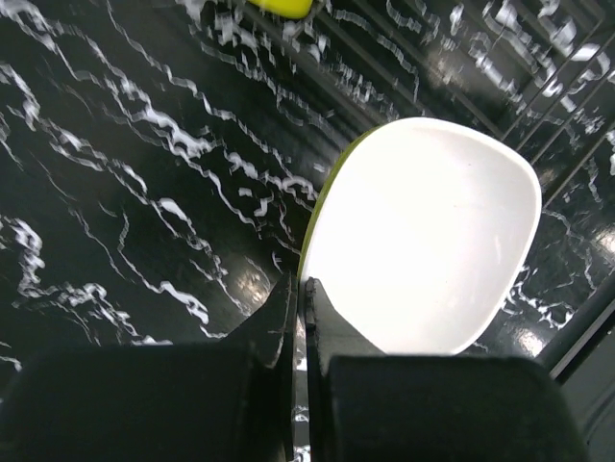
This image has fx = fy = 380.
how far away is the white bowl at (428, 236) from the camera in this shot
By my estimate, the white bowl at (428, 236) is 15.8 centimeters from the camera.
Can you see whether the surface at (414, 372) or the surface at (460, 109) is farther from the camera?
Of the surface at (414, 372) and the surface at (460, 109), the camera is farther from the surface at (460, 109).
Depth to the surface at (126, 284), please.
In this image, the depth of the surface at (126, 284) is roughly 33.0 centimeters.
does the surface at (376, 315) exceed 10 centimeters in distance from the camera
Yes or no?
yes
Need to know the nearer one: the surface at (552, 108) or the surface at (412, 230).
Weighing the surface at (552, 108) against the surface at (412, 230) for camera distance, the nearer is the surface at (412, 230).
